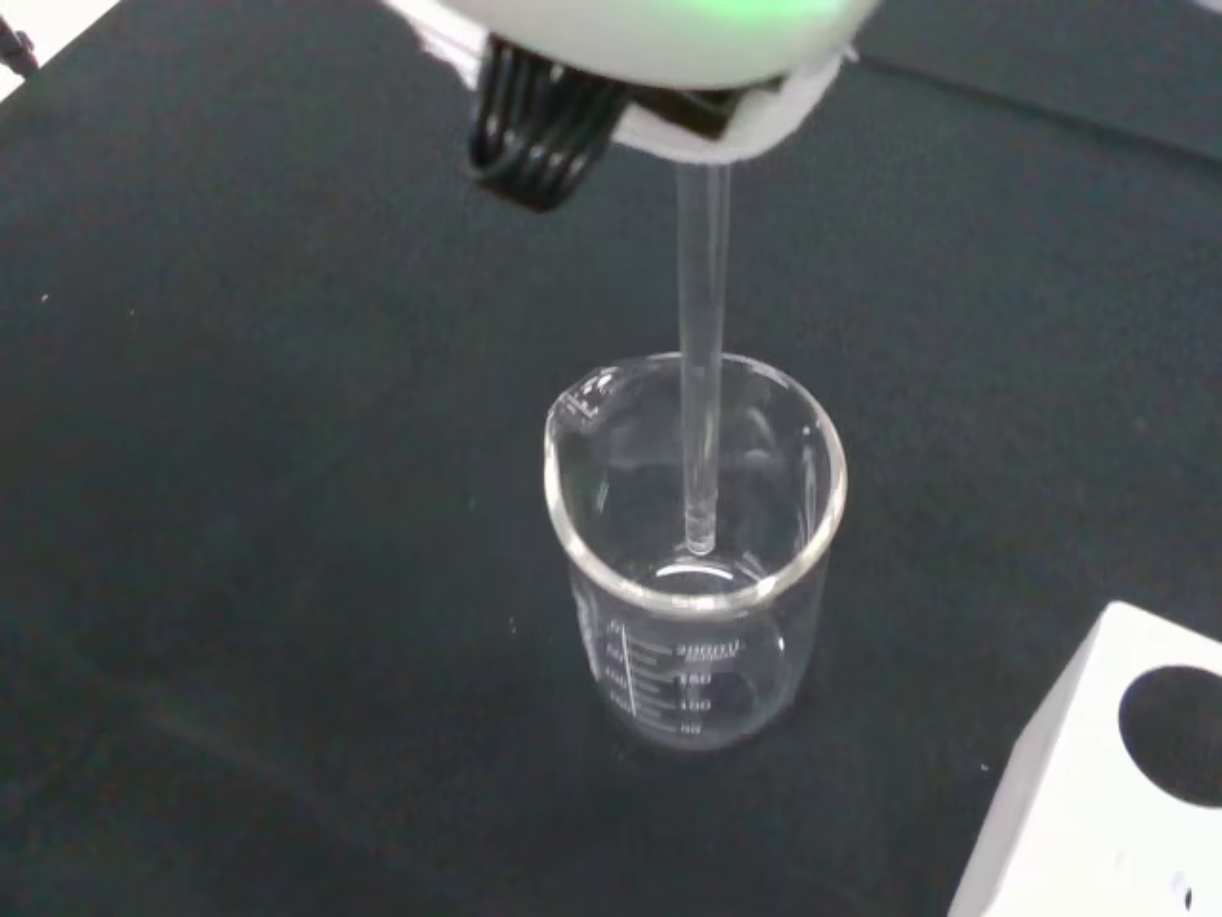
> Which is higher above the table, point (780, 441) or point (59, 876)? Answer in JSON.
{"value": "point (780, 441)"}
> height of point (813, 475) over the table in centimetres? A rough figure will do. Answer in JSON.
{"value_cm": 9}
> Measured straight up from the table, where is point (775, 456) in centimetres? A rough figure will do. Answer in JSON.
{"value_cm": 8}
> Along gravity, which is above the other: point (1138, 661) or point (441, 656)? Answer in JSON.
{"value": "point (1138, 661)"}
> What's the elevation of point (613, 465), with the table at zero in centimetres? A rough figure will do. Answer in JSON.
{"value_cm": 7}
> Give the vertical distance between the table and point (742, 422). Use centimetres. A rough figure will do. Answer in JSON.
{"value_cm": 8}
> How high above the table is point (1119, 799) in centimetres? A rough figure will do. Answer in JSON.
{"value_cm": 9}
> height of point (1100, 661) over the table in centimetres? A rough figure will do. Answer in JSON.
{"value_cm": 9}
